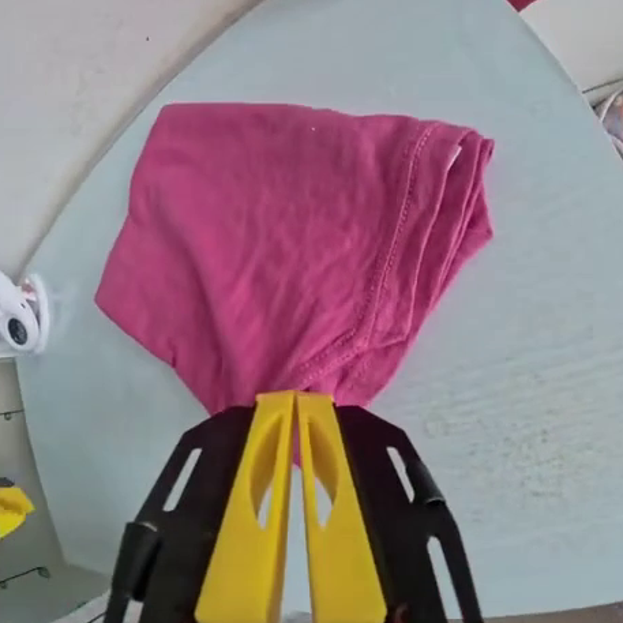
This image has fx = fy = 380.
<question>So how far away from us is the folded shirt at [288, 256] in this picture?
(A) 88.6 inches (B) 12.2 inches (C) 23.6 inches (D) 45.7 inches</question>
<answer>B</answer>
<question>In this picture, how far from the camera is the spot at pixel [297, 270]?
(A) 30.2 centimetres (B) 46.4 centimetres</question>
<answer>A</answer>
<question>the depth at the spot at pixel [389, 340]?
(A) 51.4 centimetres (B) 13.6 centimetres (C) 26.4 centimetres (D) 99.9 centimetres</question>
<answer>C</answer>
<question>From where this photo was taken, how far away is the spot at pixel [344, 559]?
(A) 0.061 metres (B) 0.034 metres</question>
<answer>A</answer>
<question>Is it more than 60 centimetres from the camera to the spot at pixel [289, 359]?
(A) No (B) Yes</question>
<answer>A</answer>
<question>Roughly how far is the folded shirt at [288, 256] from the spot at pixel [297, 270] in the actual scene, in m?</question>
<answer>0.016 metres</answer>
